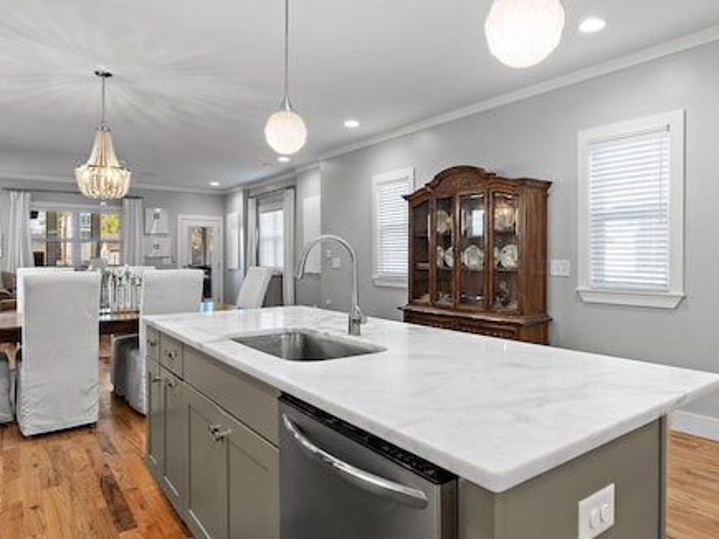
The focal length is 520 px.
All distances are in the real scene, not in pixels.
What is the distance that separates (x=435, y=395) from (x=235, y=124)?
15.9 feet

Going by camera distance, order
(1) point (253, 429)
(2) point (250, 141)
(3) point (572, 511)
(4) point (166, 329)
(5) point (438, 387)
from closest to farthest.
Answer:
(3) point (572, 511) → (5) point (438, 387) → (1) point (253, 429) → (4) point (166, 329) → (2) point (250, 141)

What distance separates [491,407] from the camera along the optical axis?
3.61 ft

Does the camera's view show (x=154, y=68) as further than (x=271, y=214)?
No

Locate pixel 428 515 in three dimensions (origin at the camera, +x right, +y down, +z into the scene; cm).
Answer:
(12, 43, 90)

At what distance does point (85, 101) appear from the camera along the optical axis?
465 cm

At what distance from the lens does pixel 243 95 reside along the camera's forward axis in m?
4.46

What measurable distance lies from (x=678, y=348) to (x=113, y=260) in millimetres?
8900

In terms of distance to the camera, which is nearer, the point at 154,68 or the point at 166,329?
the point at 166,329

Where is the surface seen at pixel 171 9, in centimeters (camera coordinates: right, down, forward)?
(-105, -146, 297)

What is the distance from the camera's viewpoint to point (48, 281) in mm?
3459

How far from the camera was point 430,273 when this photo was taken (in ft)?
15.1

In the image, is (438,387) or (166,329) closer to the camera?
(438,387)

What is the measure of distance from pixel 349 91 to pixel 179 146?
3030mm

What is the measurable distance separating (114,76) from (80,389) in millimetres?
2322

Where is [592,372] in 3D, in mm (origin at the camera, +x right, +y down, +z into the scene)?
(641, 284, 1406)

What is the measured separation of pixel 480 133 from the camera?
15.2 ft

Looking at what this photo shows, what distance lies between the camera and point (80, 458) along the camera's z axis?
3.15 metres

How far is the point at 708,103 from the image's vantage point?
3132 millimetres

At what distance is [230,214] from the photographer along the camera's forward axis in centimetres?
1030

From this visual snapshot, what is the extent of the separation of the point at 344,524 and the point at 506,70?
3.57 meters

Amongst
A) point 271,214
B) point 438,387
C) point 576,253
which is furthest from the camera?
point 271,214

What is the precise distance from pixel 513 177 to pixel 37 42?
11.6 ft
